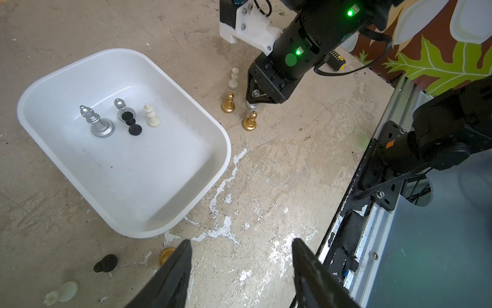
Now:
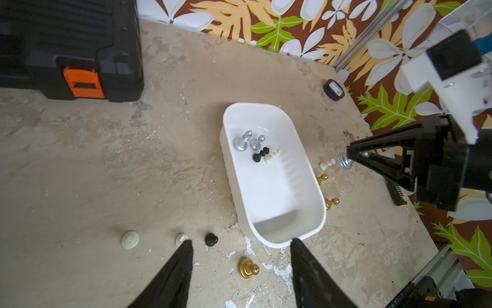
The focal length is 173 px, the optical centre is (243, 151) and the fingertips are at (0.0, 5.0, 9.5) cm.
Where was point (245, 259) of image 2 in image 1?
[165, 250]
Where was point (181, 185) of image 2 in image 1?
[38, 231]
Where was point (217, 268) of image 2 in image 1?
[134, 283]
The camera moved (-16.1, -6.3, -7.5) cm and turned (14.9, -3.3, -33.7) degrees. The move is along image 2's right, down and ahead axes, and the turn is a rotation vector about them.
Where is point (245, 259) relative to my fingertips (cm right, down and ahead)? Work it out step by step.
Match in image 1: (165, 250)
Lens distortion: small
Corrected for the turn = (165, 250) rotated by (-14.9, 3.3, 33.7) degrees = (105, 243)
Shift in x = 105 − 245 = -140 px
Pixels from centre = 105 − 243 = -138 px
Depth = (focal length × move right − pixels from centre × move ahead) / shift = (173 × (-16.1) − (-138) × (-7.5)) / (-140) = (-2785.3 − 1035) / (-140) = -3820.3 / (-140) = 27.3 cm
Right of the camera ≈ 0.3 cm
Down from the camera ≈ 16.0 cm
From the fingertips = (right, down, depth) − fingertips = (0.3, 16.0, 27.3) − (0.0, 5.0, 9.5) = (0.3, 11.0, 17.8) cm
Between the fingers? no
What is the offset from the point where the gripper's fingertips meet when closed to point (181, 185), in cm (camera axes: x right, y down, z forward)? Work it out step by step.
Match in image 1: (38, 231)
Lens distortion: small
Corrected for the turn = (38, 231) rotated by (-14.9, 3.3, 33.7) degrees = (27, 149)
Shift in x = 27 − 181 = -154 px
Pixels from centre = 27 − 243 = -216 px
Depth = (focal length × move right − pixels from centre × move ahead) / shift = (173 × (-16.1) − (-216) × (-7.5)) / (-154) = (-2785.3 − 1620) / (-154) = -4405.3 / (-154) = 28.6 cm
Right of the camera ≈ -10.3 cm
Down from the camera ≈ 5.4 cm
From the fingertips = (right, down, depth) − fingertips = (-10.3, 5.4, 28.6) − (0.0, 5.0, 9.5) = (-10.3, 0.4, 19.1) cm
Between the fingers? no
